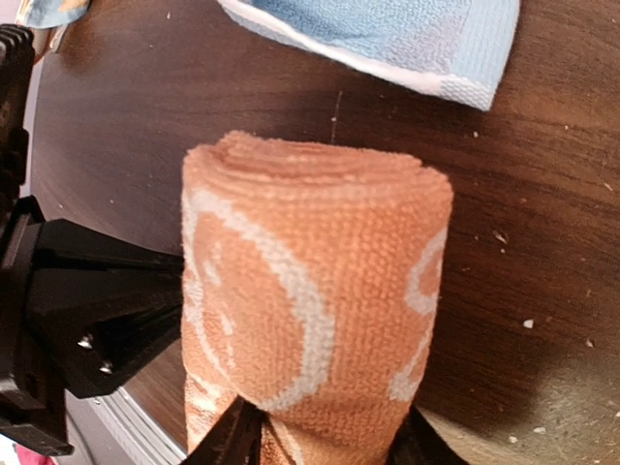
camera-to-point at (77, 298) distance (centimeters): 8.5
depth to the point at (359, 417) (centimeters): 6.3
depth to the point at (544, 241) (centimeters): 7.7
